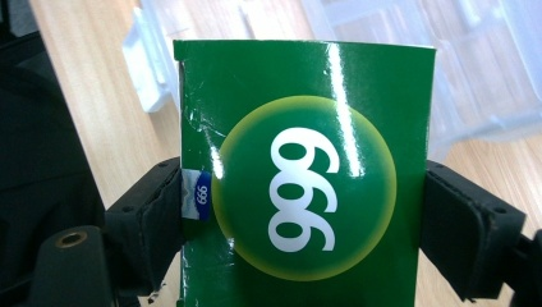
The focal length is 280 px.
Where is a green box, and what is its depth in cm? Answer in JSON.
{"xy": [306, 111], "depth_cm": 7.9}
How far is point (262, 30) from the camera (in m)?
0.31
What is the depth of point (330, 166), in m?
0.08
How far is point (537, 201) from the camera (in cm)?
31.2
